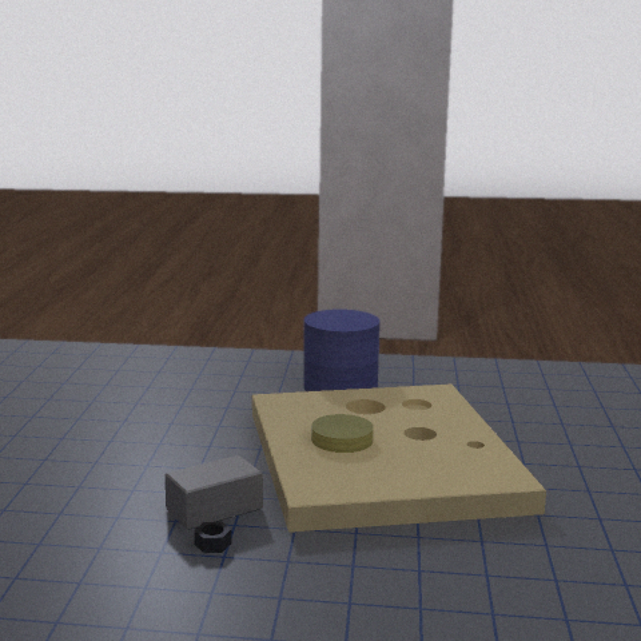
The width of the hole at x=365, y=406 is 0.020 metres.
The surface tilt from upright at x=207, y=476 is 90 degrees.
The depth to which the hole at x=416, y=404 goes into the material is 0.003 metres.
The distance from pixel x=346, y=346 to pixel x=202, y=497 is 0.157 metres.
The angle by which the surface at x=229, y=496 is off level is 90 degrees.
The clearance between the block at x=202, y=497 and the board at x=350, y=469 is 0.008 metres.
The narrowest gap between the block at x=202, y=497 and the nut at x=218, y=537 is 0.008 metres.
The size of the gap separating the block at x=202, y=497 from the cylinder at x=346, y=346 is 0.118 metres.
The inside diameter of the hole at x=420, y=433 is 0.016 metres.
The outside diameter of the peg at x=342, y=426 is 0.029 metres.
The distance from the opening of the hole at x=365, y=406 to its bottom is 0.007 metres.
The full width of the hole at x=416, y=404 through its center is 0.015 metres.
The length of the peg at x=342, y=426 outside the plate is 0.007 metres.
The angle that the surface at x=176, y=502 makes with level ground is 90 degrees.
